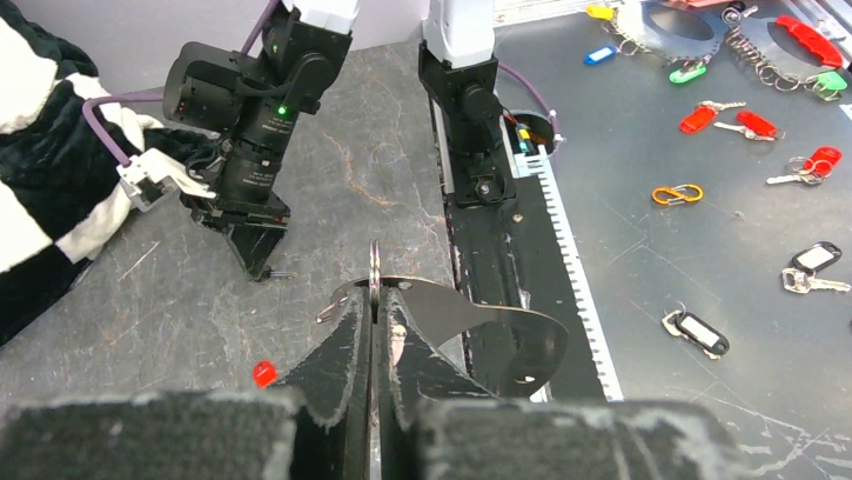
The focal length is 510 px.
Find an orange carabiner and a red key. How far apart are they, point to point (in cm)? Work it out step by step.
Orange carabiner: pixel (683, 194), depth ≈ 55.2 cm
Red key: pixel (697, 120), depth ≈ 60.7 cm
Difference across the image ≈ 10.6 cm
Depth difference = 60.7 − 55.2 = 5.5 cm
Distance = √(difference across the image² + depth difference²) = √(10.6² + 5.5²) = 11.9 cm
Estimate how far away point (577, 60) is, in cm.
71.6
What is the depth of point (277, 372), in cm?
51.8
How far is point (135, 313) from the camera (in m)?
0.594
